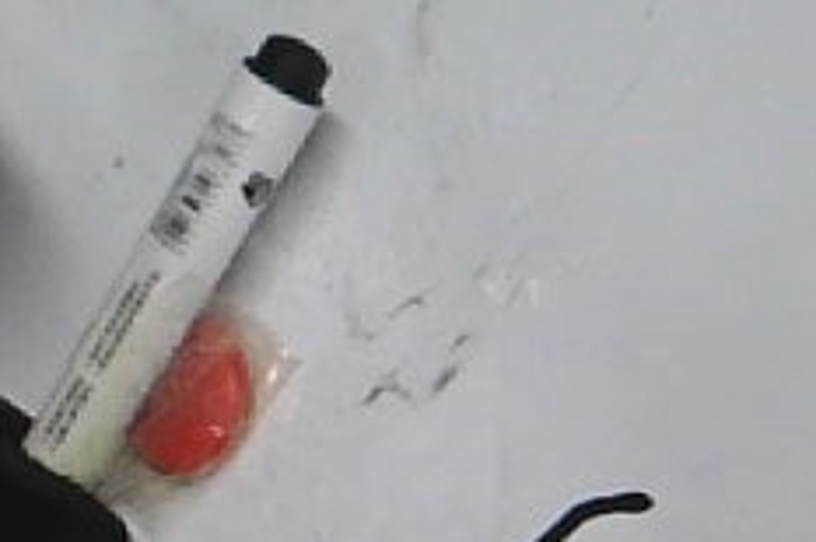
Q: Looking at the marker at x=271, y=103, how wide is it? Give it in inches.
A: 0.6
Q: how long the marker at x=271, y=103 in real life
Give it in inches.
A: 3.5
